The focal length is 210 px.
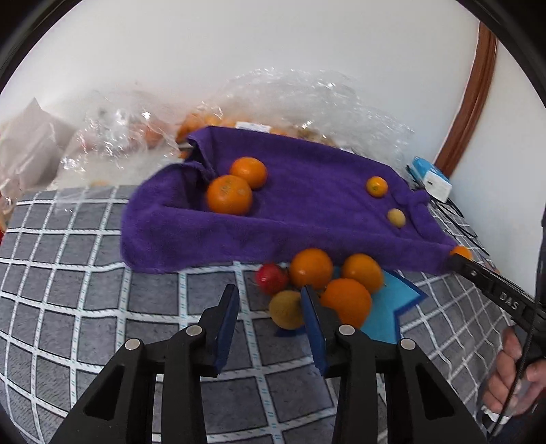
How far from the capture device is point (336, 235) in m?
0.16

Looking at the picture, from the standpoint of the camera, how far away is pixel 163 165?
198 millimetres

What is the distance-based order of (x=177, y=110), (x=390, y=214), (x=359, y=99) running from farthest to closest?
(x=359, y=99), (x=177, y=110), (x=390, y=214)

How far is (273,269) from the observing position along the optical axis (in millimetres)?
140

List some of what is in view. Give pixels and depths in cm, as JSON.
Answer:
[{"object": "yellow-brown fruit", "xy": [286, 309], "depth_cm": 12.1}, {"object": "red fruit", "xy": [272, 278], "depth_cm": 13.7}]

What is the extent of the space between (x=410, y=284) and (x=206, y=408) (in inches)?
8.48

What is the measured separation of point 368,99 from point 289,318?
50.0 centimetres

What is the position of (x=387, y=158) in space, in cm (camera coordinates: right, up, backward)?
(27.1, 18.0, -40.9)

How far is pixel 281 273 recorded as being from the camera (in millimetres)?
140

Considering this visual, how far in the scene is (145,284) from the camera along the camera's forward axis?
0.417ft

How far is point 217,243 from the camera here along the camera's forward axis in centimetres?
14.5

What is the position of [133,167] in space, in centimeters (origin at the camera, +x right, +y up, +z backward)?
(-16.0, 8.0, -19.6)

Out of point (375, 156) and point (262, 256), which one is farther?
point (375, 156)

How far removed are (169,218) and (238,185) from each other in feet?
0.23

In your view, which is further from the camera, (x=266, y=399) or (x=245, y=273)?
(x=245, y=273)

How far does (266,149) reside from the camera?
0.29 meters

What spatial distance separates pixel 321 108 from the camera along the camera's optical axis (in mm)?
355

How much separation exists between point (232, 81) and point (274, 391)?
405 mm
